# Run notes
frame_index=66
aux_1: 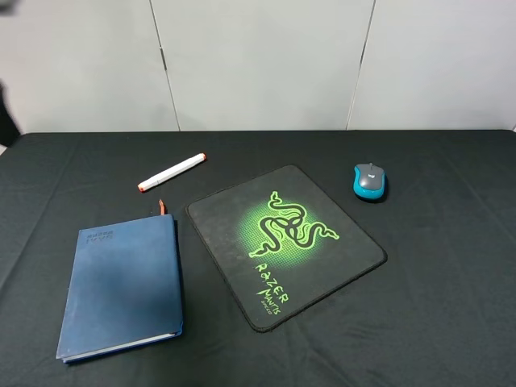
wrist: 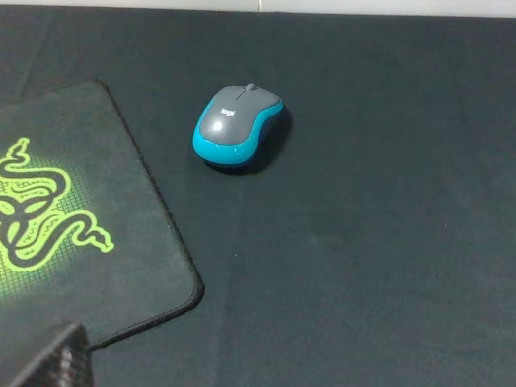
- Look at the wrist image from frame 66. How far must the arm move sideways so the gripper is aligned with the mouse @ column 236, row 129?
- 5.2 centimetres left
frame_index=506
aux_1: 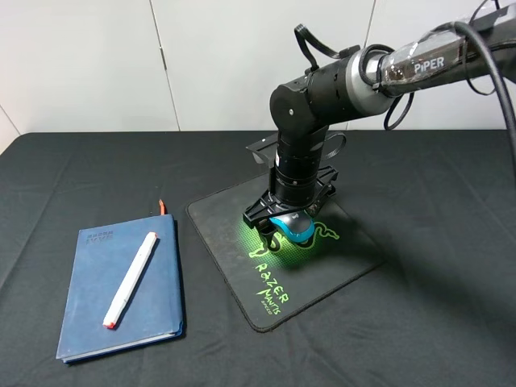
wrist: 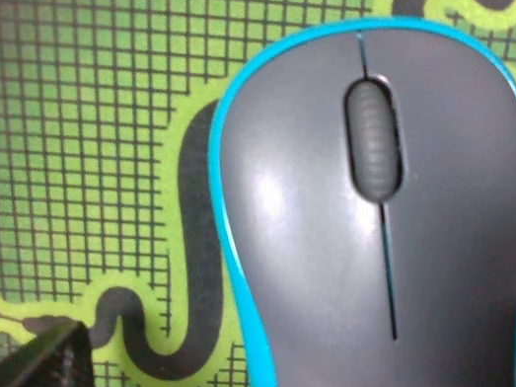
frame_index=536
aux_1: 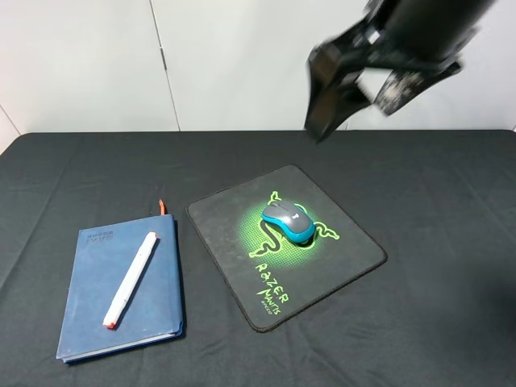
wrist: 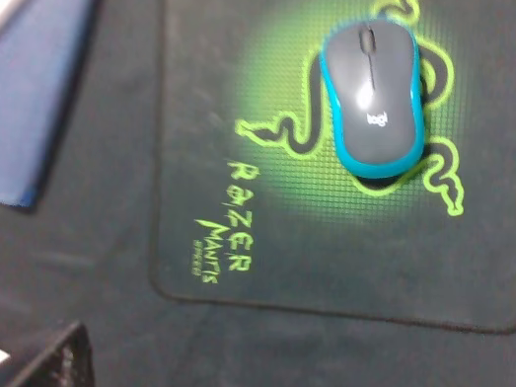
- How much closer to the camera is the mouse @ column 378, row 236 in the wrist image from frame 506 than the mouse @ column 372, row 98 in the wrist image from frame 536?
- 25.3 centimetres
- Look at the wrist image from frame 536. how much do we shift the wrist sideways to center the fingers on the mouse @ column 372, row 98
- 4.2 centimetres right
